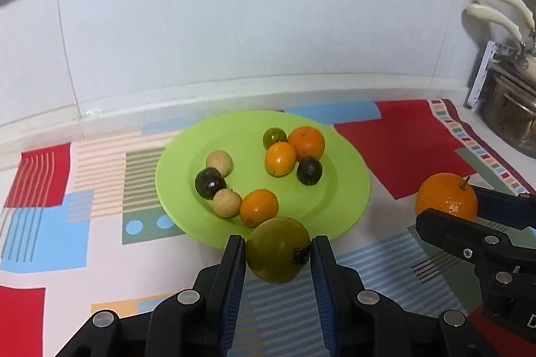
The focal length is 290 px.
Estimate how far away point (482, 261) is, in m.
0.094
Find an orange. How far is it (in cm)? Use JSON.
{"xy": [443, 192], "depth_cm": 14.1}
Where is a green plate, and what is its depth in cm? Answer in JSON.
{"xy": [329, 207], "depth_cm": 26.6}
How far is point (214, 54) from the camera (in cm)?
32.7
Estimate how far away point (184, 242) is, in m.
0.235
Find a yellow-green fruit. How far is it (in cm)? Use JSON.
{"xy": [277, 249], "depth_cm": 10.5}
